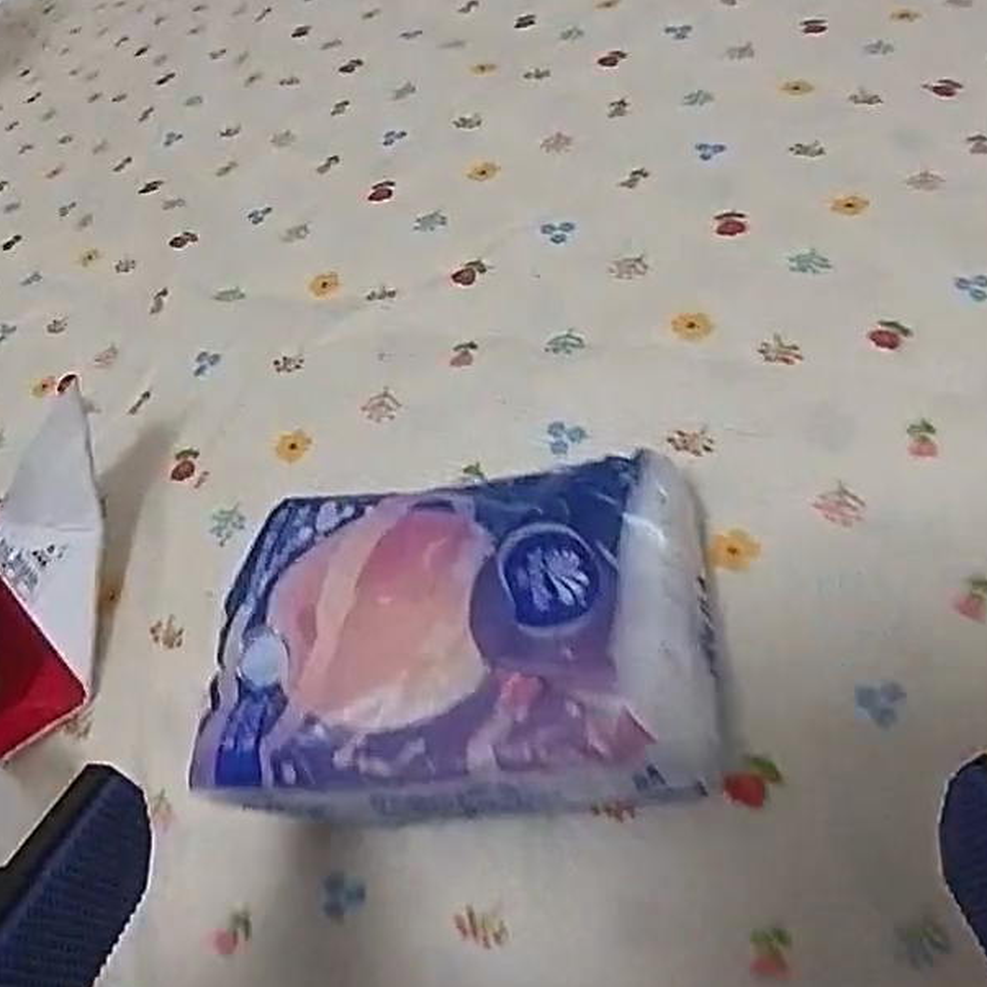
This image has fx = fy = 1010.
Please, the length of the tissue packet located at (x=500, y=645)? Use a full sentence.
A ruler laid along the tissue packet located at (x=500, y=645) would read about 7.3 centimeters.

